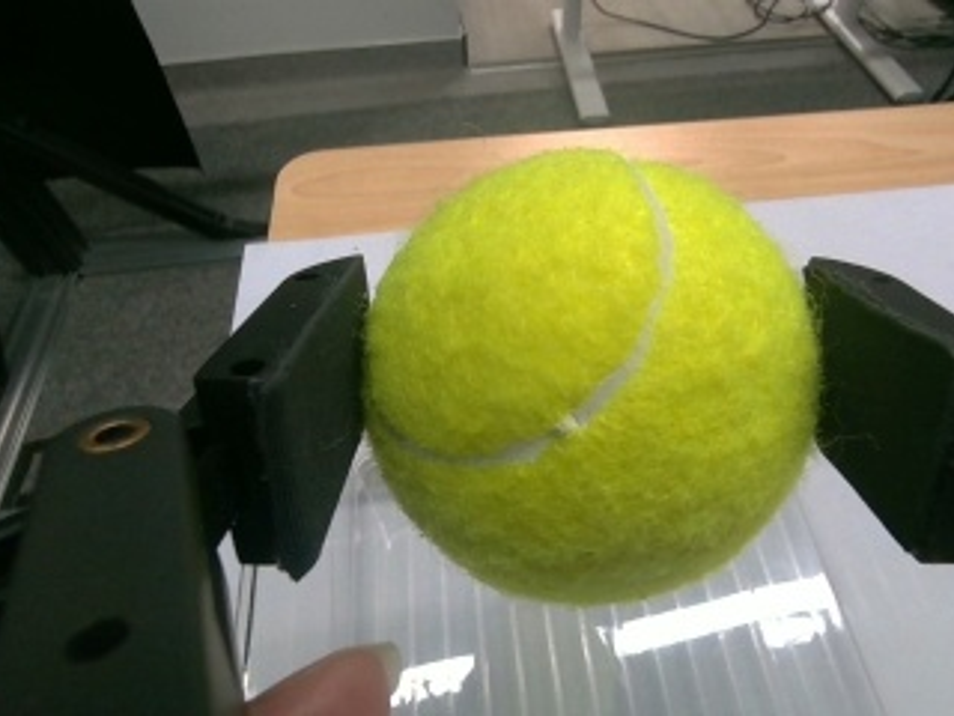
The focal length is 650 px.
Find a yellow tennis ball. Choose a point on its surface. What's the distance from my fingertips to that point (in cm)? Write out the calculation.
Where the fingertips would meet: at (570, 330), depth ~ 10.8 cm
Yellow tennis ball: at (588, 371), depth ~ 8.1 cm
Ahead = object depth - fingertip depth = 8.1 - 10.8 = -2.7 cm
Right of the fingertips ~ 0.1 cm
Down from the fingertips ~ 0.6 cm
Straight-line distance = sqrt(ahead**2 + right**2 + down**2) = sqrt((-2.7)**2 + 0.1**2 + 0.6**2) = 2.8 cm
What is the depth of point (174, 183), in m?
1.354
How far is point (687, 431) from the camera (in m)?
0.083
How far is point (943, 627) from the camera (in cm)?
20.1
